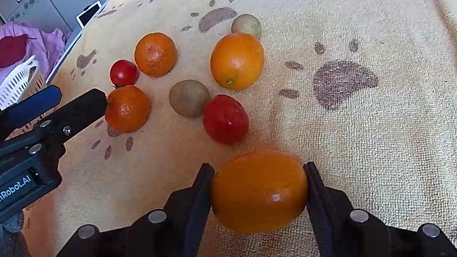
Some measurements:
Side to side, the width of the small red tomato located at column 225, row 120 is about 3.0cm.
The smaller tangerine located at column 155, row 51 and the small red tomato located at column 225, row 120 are 10.8cm apart.
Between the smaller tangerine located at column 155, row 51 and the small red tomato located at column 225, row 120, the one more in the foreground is the small red tomato.
